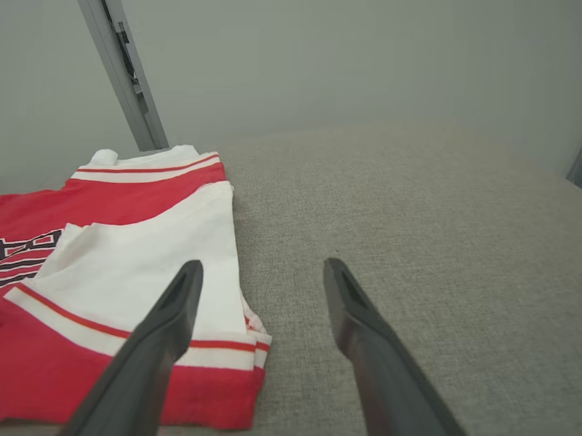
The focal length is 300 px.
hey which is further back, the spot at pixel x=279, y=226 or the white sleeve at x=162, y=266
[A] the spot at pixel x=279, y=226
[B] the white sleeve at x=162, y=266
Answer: A
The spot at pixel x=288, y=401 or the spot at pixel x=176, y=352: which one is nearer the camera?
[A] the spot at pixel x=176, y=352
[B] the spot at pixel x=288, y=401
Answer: A
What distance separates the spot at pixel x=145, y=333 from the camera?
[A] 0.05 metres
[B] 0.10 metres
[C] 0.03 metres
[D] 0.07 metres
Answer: D
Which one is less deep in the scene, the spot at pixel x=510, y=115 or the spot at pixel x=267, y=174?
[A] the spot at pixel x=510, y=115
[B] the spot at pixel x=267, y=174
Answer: B
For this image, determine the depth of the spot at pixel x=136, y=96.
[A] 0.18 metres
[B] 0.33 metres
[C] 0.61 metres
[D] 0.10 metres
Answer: C
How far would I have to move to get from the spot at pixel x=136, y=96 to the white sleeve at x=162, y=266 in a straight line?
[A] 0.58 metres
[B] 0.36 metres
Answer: A
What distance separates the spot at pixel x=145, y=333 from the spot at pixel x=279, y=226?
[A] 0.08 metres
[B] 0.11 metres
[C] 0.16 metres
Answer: C
